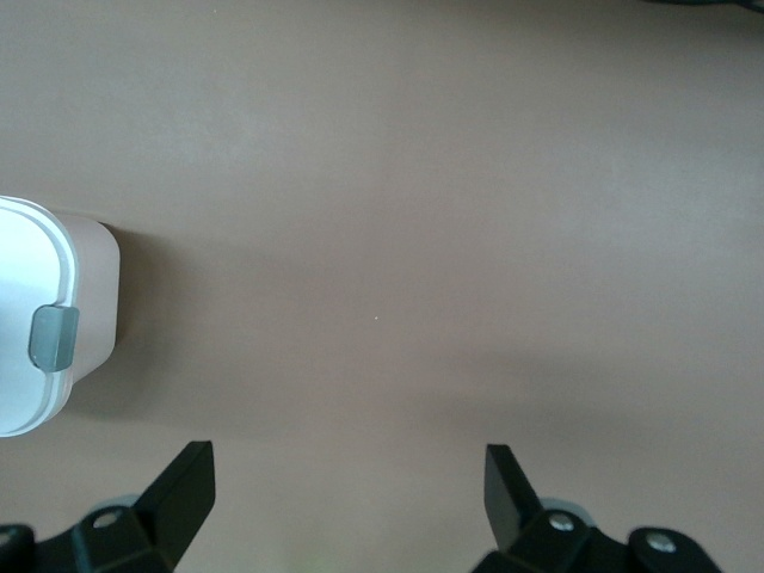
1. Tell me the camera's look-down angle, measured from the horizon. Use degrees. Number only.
82
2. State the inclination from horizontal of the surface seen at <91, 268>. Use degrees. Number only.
79
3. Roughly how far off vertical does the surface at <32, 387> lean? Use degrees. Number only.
88
